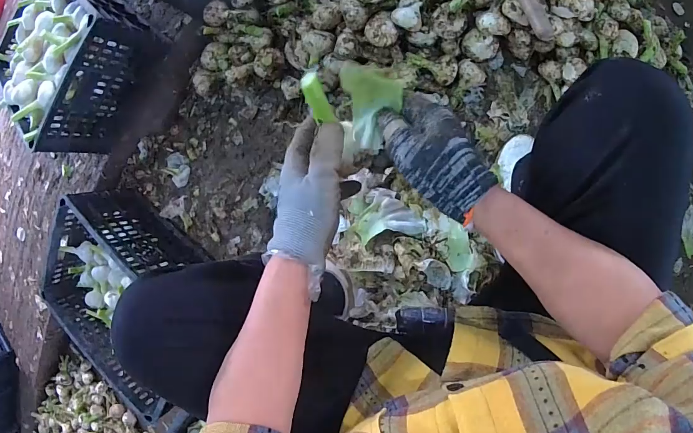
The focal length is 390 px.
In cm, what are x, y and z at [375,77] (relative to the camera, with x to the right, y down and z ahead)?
(2.3, -11.7, 30.7)

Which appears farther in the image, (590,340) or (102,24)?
(102,24)

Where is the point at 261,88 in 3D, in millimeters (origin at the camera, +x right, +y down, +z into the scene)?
(-178, -271, 763)

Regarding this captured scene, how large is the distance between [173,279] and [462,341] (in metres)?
0.273

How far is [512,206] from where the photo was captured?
276 mm

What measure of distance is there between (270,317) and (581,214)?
0.895 feet

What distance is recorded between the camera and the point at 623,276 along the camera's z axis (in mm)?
243

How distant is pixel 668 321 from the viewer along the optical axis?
0.675 ft

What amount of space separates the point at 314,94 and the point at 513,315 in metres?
0.284

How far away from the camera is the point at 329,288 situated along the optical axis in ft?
1.897

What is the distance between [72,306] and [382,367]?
33.16 inches

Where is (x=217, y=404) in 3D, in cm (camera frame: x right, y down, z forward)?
(-11.1, 15.6, 28.4)

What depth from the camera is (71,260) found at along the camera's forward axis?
0.792 metres

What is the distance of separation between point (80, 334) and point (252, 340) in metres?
0.718

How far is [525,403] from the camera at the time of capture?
204 mm

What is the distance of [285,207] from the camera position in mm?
324

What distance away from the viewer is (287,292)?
30.7 centimetres

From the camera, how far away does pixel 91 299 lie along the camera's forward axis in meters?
0.763

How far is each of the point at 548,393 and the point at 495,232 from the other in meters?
0.129
